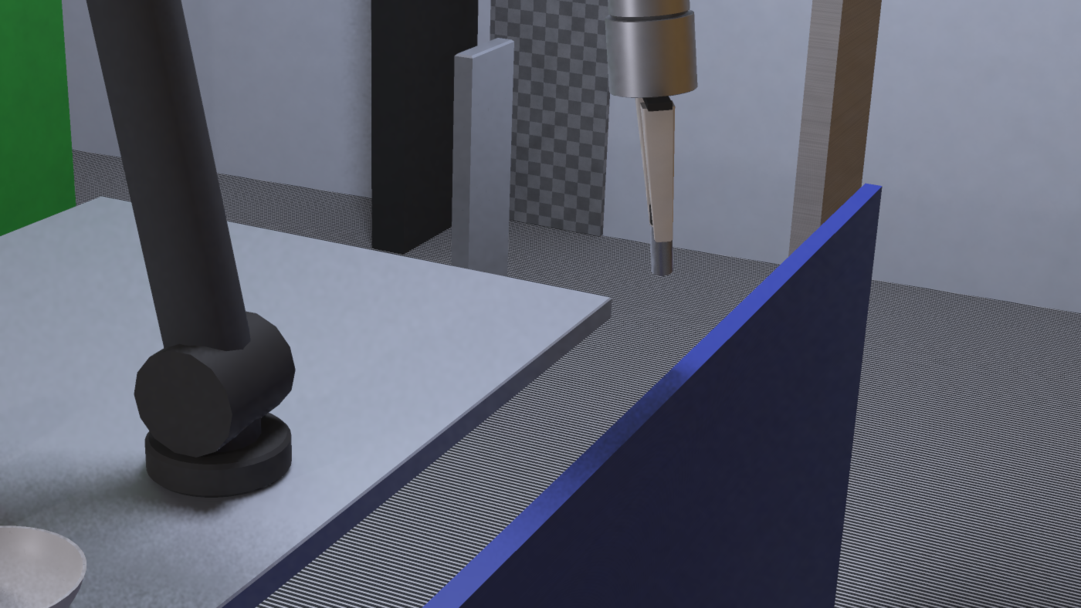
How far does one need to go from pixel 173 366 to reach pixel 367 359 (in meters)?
0.381

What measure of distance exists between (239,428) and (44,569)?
23.8 centimetres

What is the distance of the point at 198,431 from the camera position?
5.102 feet

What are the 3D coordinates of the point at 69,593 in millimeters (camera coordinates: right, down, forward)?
(-372, 229, 1313)

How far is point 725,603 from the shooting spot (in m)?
1.624

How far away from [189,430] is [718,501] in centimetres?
49.8

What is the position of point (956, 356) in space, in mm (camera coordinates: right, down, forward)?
(959, 120, 3834)

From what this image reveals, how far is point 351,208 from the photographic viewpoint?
4.693 m

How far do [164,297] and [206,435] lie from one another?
0.135 m

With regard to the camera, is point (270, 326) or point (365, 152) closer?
point (270, 326)

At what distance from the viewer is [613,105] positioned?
4.412 m

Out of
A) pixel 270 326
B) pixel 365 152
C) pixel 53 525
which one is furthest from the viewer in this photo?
pixel 365 152

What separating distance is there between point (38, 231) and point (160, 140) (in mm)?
847

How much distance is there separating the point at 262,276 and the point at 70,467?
0.556 m

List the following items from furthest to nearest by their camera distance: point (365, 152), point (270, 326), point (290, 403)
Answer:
point (365, 152)
point (290, 403)
point (270, 326)

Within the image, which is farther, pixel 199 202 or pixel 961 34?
pixel 961 34

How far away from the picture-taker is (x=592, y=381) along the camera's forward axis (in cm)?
362.7

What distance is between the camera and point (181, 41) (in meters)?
1.491

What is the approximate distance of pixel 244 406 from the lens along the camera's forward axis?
1551 millimetres

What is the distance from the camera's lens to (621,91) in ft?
4.316

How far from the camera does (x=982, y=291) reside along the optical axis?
4.196 m

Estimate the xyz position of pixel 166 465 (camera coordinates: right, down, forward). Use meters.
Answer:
(-0.353, 0.153, 1.569)
